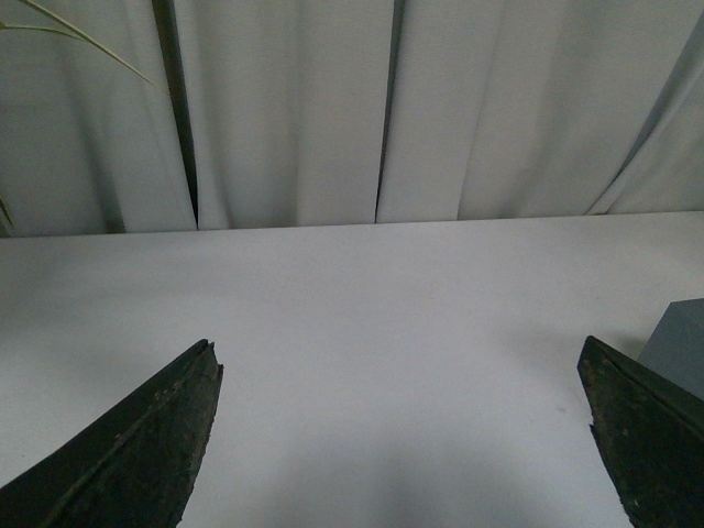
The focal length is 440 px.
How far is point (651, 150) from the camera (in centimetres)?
53.0

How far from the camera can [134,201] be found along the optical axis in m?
0.486

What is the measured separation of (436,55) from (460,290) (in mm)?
230

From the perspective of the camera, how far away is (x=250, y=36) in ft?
1.328

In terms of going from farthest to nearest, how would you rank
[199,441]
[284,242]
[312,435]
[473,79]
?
[284,242] → [473,79] → [312,435] → [199,441]

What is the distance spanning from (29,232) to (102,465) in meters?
0.551

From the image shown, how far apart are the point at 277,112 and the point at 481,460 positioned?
372 millimetres

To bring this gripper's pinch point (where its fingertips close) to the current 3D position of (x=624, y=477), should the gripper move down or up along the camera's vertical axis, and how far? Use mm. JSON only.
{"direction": "down", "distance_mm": 21}

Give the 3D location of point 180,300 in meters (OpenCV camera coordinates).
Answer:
(-0.163, 0.029, 0.420)

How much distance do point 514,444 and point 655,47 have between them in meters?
0.426

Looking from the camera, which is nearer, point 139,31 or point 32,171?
point 139,31

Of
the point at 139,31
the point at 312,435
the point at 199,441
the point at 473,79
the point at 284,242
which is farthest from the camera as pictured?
the point at 284,242

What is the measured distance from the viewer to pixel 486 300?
43.7 centimetres

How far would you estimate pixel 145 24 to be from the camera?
1.221 feet

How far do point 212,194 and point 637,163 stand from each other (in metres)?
0.515

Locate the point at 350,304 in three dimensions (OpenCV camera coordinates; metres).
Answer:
(-0.001, 0.033, 0.425)

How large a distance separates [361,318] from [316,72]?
241 millimetres

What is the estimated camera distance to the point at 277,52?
419mm

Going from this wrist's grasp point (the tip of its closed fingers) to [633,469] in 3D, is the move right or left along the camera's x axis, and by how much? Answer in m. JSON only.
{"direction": "right", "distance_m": 0.041}

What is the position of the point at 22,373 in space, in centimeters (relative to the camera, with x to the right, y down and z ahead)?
(-25.5, 8.0, 33.7)

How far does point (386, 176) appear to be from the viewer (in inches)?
19.96

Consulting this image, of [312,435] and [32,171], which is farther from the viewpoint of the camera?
[32,171]

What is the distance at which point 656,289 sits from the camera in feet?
1.516

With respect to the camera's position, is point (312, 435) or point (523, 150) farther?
point (523, 150)

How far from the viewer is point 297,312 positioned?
0.412 m

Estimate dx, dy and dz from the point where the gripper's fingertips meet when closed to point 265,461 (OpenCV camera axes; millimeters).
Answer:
(-67, 107, 185)

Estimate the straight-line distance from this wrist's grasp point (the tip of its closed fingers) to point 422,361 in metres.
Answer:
0.275
